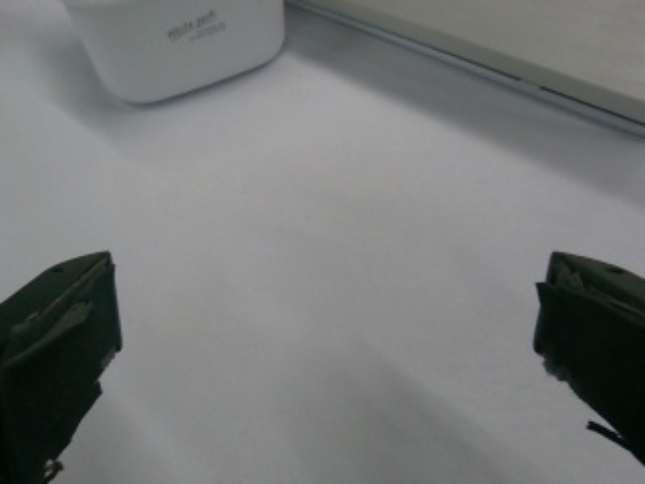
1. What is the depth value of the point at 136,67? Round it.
roughly 20 centimetres
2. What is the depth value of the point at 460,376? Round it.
roughly 14 centimetres
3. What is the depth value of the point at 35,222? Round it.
roughly 18 centimetres
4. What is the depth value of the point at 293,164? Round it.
roughly 20 centimetres
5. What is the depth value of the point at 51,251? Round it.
roughly 17 centimetres
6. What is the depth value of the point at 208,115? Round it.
roughly 22 centimetres
